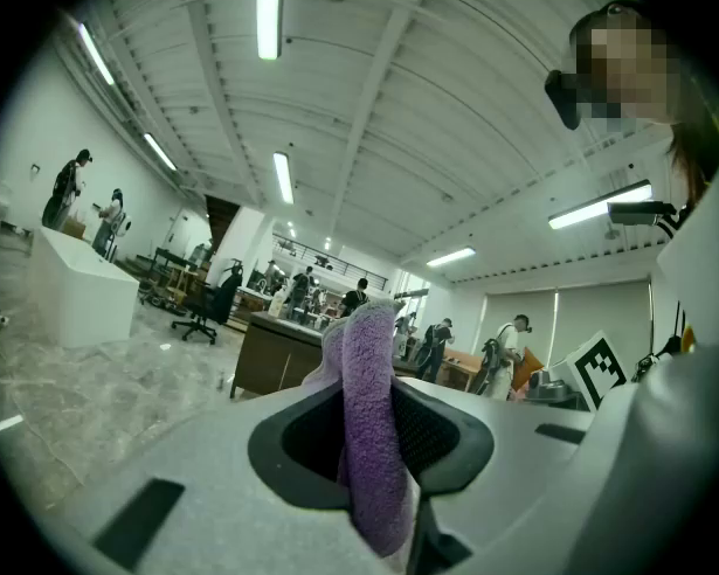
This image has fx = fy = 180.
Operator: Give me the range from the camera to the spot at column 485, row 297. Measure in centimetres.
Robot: 384.6 centimetres.
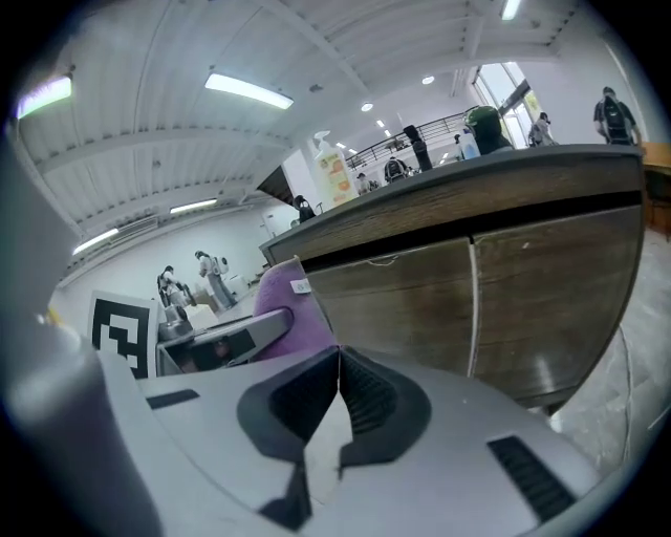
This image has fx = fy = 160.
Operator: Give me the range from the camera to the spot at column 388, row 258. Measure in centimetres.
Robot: 23.3 centimetres.
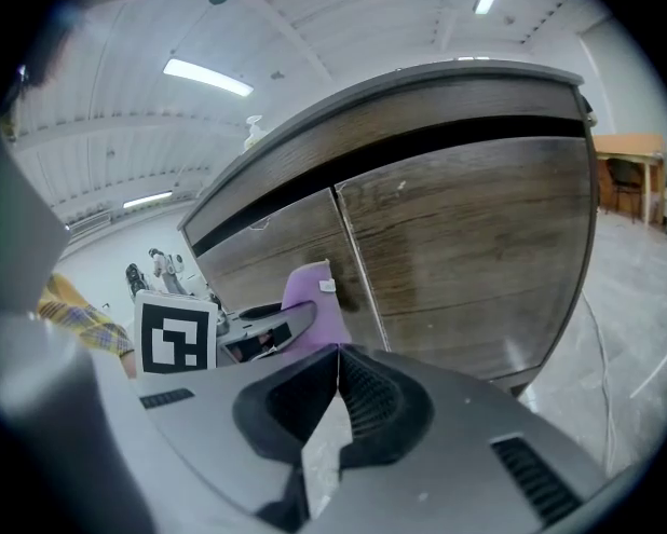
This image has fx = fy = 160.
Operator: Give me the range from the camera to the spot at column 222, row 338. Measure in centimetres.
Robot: 11.8 centimetres.
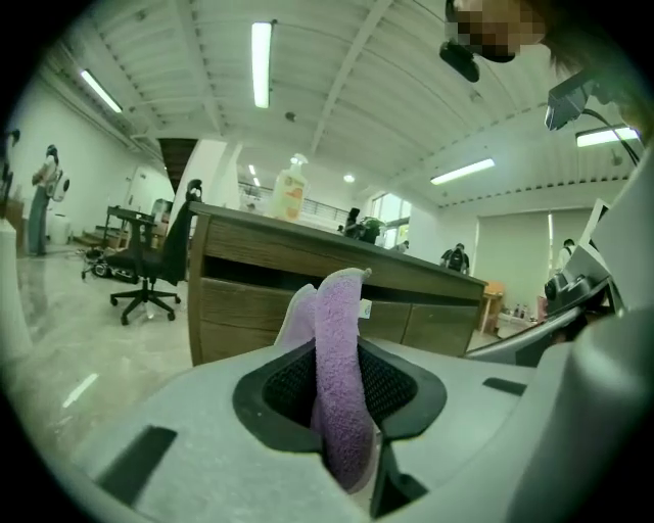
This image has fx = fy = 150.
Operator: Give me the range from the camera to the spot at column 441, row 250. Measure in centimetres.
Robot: 376.5 centimetres.
